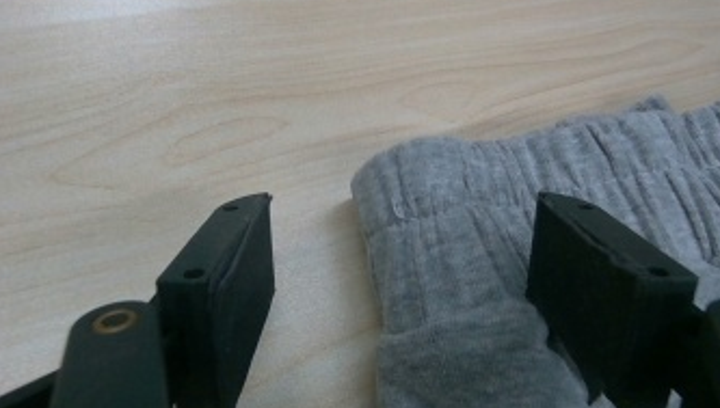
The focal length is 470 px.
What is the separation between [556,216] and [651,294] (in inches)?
0.96

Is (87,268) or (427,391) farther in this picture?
(87,268)

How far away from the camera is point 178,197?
12.5 cm

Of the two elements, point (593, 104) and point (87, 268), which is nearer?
point (87, 268)

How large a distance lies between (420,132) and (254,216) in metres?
0.08

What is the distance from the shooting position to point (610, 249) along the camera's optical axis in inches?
2.83

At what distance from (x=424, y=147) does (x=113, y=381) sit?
0.256ft

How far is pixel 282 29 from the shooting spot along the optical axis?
15.6cm

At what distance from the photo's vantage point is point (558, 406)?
0.270ft

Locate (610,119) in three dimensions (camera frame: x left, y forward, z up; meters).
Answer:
(-0.082, 0.151, 0.028)

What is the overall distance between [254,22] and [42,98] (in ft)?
0.21

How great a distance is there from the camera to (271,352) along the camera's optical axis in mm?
117

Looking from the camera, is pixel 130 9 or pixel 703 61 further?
pixel 703 61

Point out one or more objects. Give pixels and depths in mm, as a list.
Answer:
- garment (667, 160): 142 mm

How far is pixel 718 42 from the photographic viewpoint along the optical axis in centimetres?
22.2

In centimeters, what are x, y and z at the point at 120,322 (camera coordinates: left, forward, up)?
(3.4, 6.7, -1.7)

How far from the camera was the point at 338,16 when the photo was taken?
16.5 centimetres

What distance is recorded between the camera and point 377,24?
0.550 feet
